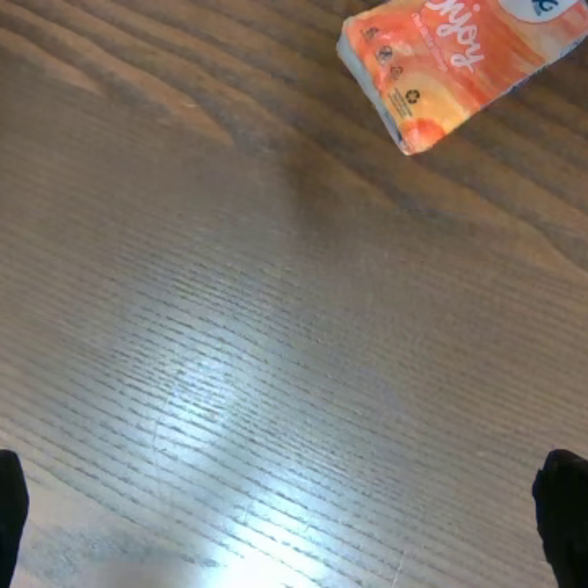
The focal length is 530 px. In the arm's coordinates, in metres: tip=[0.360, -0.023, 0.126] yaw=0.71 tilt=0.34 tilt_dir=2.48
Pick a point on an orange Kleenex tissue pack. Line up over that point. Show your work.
Orange Kleenex tissue pack: at (440, 56)
Going straight down, the gripper lands at: (296, 334)
Offset right in the image ~ 0.048 m
Offset up in the image ~ 0.104 m
Image right, in the arm's axes = (cos(yaw), sin(yaw)) = (cos(0.71), sin(0.71)) = (0.758, 0.652)
Image up, in the arm's axes = (-sin(yaw), cos(yaw)) = (-0.652, 0.758)
Move = offset right * image right + offset up * image up = 0.048 * (0.758, 0.652) + 0.104 * (-0.652, 0.758) = (-0.031, 0.110) m
Target = tip + move = (0.360, -0.023) + (-0.031, 0.110) = (0.329, 0.087) m
Distance to move = sqrt((-0.031)**2 + 0.110**2) = 0.114 m
Lined up to begin with (within 0.02 m)? 0.114 >= 0.02, so no
